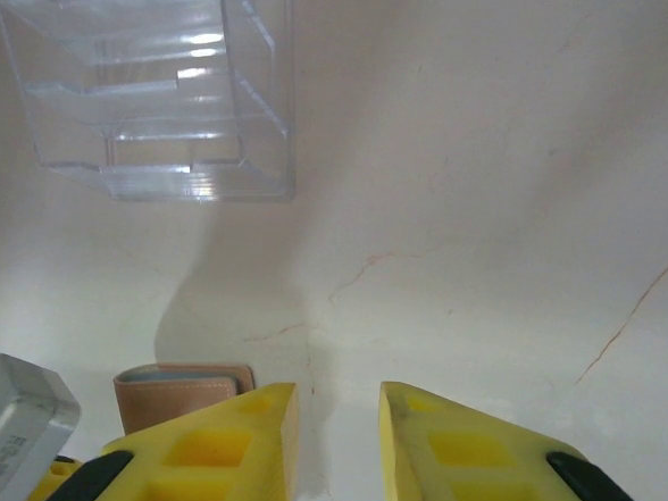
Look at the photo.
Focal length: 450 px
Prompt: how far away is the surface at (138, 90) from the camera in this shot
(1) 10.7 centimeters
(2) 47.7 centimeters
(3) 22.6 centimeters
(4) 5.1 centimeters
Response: 3

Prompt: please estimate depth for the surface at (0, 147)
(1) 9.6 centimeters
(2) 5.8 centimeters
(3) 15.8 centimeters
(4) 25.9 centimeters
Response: 4

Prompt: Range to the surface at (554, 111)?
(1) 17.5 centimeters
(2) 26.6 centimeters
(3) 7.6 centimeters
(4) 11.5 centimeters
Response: 1

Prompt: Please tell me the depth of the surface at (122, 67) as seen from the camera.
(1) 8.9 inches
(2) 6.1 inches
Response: 1

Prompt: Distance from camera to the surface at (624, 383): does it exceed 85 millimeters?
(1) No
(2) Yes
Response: 2

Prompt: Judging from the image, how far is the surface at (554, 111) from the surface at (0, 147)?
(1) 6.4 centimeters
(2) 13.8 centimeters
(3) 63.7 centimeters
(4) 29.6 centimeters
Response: 4

